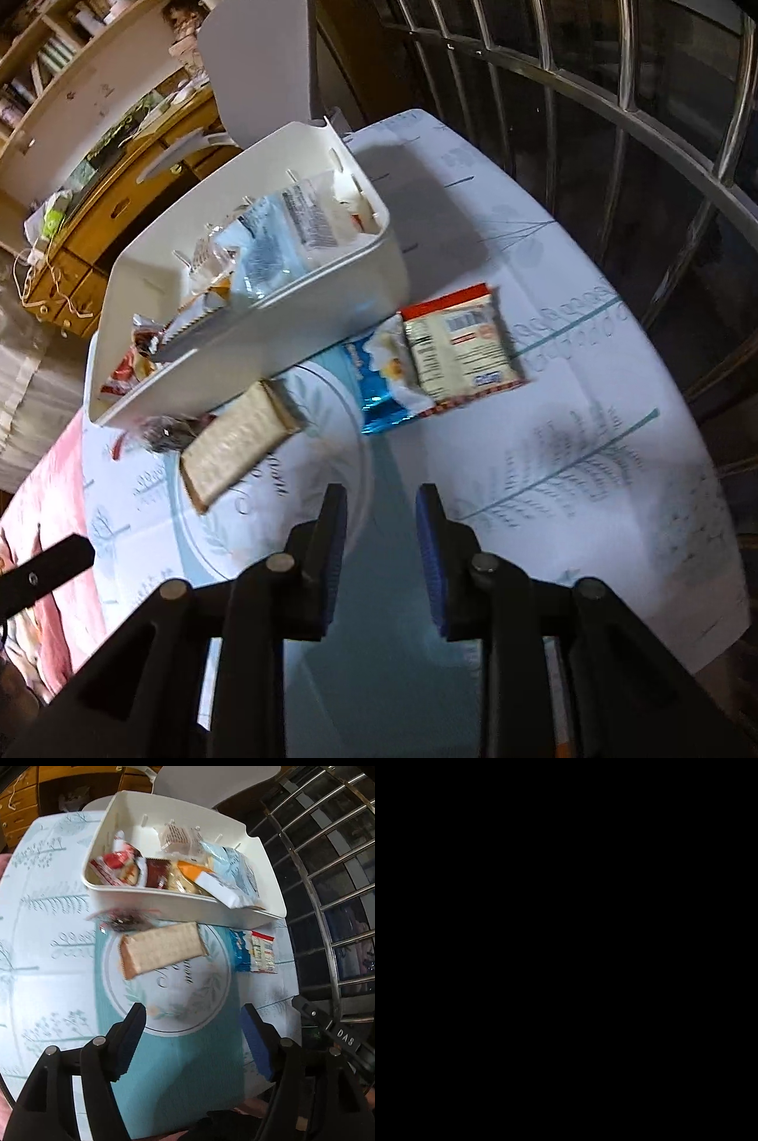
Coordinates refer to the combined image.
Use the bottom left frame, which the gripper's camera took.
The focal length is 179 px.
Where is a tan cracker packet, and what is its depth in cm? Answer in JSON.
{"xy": [160, 947], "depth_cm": 24.8}
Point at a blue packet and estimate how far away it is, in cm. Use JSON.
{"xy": [238, 950], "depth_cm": 31.0}
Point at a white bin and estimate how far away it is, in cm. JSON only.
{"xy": [180, 904], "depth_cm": 21.4}
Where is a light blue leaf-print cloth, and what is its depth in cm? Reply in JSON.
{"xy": [47, 968], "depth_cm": 18.5}
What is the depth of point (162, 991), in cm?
24.6
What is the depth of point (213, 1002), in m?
0.28
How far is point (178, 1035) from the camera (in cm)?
24.1
